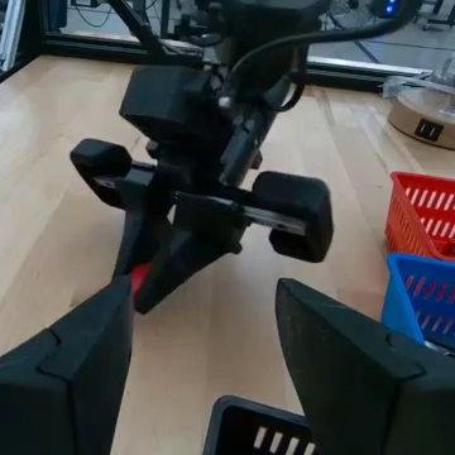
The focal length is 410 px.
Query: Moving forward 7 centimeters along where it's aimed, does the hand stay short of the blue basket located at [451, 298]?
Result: Yes
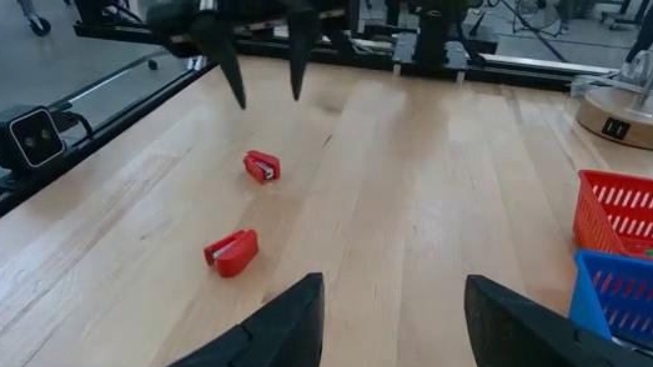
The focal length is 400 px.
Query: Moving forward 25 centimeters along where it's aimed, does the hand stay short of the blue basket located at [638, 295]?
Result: No
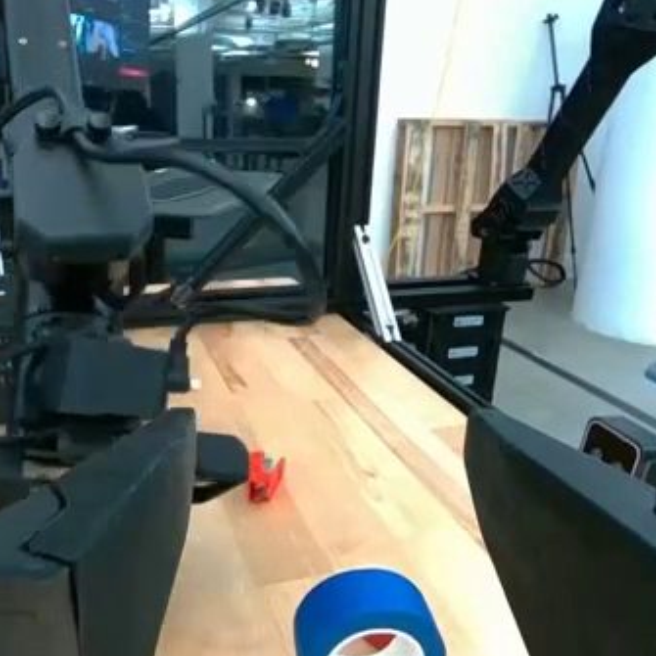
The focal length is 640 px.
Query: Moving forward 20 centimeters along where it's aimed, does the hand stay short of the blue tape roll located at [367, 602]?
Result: No
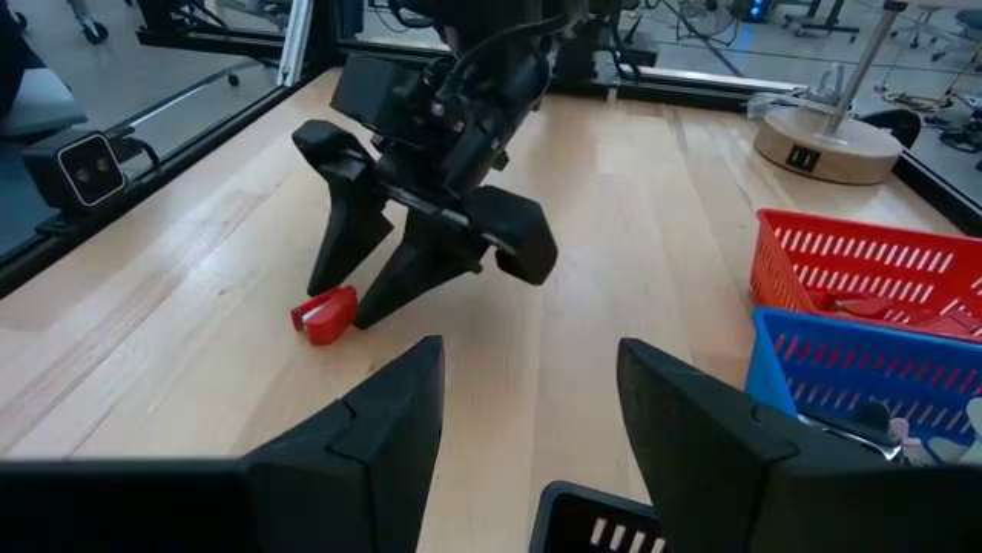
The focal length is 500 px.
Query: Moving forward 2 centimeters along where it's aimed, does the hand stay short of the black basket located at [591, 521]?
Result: Yes
